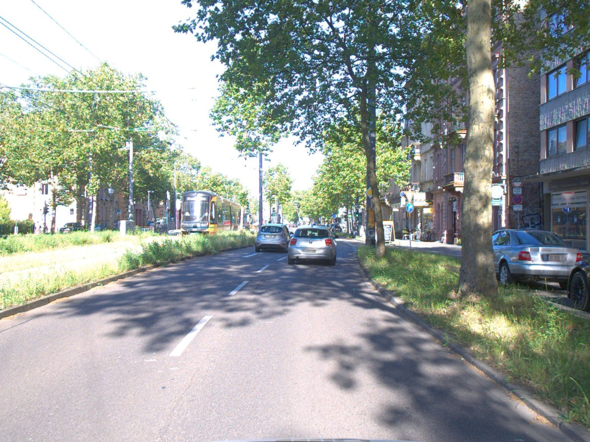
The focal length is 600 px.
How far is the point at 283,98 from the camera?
22164mm

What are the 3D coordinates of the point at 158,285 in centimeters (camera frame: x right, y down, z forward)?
(-329, 148, 1429)

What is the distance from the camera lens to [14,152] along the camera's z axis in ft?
145

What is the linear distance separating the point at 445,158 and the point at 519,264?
37699 millimetres

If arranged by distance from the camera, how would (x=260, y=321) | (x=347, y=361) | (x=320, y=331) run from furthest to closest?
(x=260, y=321)
(x=320, y=331)
(x=347, y=361)

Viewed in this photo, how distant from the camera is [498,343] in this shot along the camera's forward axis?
666 centimetres

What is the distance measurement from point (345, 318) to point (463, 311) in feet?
6.16

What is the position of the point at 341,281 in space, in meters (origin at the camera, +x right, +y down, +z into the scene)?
(1.24, 1.55, 15.96)

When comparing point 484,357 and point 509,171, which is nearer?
point 484,357

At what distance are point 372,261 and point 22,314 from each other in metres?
12.2

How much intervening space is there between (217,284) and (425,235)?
42.9 meters

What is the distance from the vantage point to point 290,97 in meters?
23.5

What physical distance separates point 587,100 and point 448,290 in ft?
65.3

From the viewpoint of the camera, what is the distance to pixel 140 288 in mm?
13576

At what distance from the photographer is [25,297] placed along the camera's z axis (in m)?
10.2

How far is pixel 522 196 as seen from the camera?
1395 inches

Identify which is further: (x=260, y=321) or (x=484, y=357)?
(x=260, y=321)

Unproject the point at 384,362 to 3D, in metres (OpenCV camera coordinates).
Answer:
(1.01, 1.52, 6.71)

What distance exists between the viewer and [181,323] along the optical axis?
9.10 metres

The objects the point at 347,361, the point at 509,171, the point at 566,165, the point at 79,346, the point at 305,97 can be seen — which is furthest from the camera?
the point at 509,171

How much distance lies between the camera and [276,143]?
1541 inches

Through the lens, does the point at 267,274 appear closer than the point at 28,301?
No

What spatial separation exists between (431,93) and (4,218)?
2895 inches
